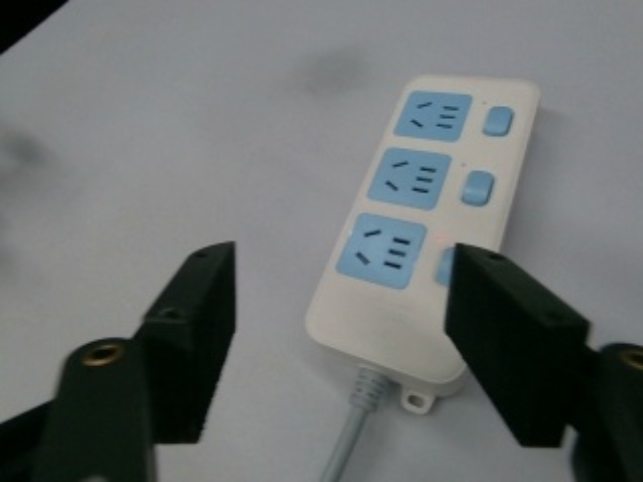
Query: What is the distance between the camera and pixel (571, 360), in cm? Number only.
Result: 7.1
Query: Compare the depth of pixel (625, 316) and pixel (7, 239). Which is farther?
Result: pixel (7, 239)
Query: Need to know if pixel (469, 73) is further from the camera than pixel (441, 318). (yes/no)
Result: yes
